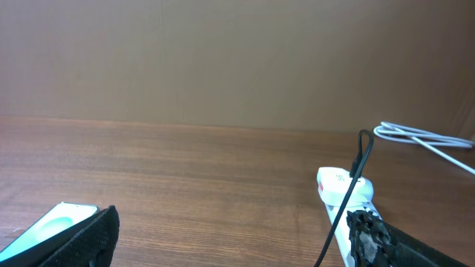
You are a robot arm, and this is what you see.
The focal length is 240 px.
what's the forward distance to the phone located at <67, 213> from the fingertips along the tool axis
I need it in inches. 7.3 inches
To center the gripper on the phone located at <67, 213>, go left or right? left
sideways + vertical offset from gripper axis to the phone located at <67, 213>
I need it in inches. 9.4 inches to the left and 6.8 inches down
